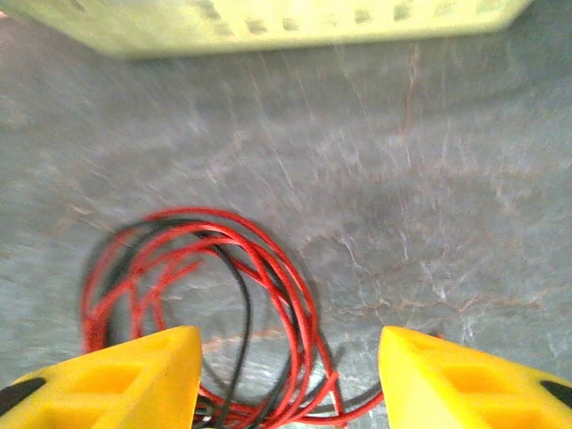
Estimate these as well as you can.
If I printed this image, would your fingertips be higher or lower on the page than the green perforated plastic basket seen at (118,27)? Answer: lower
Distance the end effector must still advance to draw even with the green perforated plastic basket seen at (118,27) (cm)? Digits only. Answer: 9.3
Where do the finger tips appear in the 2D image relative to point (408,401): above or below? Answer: above
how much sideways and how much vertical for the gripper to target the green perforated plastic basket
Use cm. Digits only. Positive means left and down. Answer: (+7.1, -7.8)
